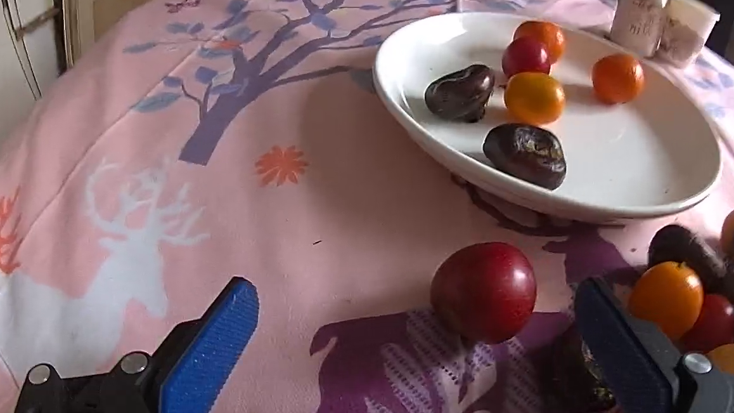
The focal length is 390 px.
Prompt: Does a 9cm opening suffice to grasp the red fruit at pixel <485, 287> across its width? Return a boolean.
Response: True

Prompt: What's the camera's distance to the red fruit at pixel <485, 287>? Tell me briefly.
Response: The red fruit at pixel <485, 287> is at a depth of 12.9cm.

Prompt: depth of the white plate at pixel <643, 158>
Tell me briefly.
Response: The white plate at pixel <643, 158> appears at a camera distance of 24.2cm.

